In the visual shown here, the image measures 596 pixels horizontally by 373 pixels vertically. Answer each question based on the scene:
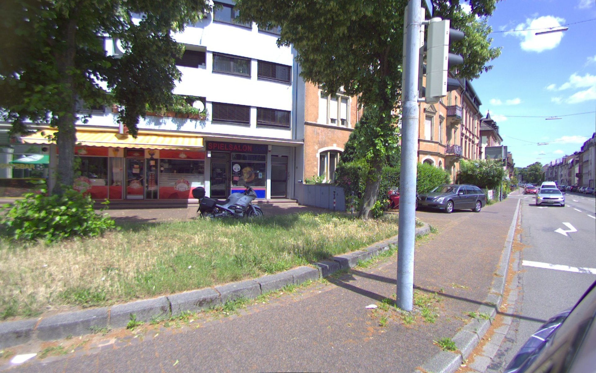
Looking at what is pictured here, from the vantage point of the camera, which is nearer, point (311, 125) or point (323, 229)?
point (323, 229)

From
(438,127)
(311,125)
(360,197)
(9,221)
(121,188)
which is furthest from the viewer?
(438,127)

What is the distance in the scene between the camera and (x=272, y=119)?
59.8 ft

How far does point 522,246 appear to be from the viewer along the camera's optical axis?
25.2 feet

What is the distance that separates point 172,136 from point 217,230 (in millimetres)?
9942

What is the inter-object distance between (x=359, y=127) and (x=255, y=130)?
380 inches

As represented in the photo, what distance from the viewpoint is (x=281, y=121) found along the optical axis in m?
18.5

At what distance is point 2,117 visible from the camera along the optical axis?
7058 mm

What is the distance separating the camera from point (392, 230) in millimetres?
7668

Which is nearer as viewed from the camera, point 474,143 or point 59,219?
point 59,219

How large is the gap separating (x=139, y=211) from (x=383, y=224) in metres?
10.5

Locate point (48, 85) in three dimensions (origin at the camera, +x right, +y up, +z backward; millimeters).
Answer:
(-4259, 1629, -5345)

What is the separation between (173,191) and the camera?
16.3 metres

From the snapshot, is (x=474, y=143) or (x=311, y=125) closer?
(x=311, y=125)

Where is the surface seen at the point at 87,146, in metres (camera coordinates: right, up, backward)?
(-10.21, 1.71, -15.24)

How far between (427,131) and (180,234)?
2273 centimetres

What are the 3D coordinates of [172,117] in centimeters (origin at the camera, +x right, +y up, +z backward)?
(-637, 326, -1610)

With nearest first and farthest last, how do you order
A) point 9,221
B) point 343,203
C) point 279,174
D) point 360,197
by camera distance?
point 9,221 < point 360,197 < point 343,203 < point 279,174

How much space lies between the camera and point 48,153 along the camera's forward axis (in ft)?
48.9

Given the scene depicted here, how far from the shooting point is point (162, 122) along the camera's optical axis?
15973mm

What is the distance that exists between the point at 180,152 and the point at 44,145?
6184 mm

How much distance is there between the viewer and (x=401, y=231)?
7663 millimetres

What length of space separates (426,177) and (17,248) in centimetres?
1685
